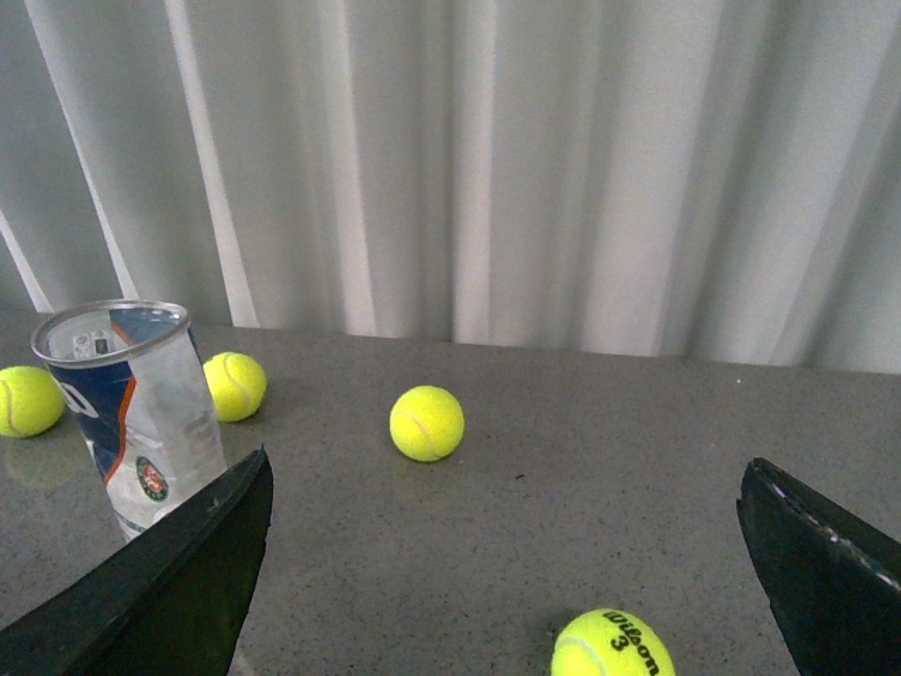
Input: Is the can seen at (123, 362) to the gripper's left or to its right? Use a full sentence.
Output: With respect to the fingers, the can seen at (123, 362) is located on the left.
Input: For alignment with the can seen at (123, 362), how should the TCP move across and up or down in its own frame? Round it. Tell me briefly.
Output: You'd move 18 centimetres left and 9 centimetres down.
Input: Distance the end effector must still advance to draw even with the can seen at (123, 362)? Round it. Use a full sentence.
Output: To be level with the can seen at (123, 362), the gripper must still advance 17 centimetres.
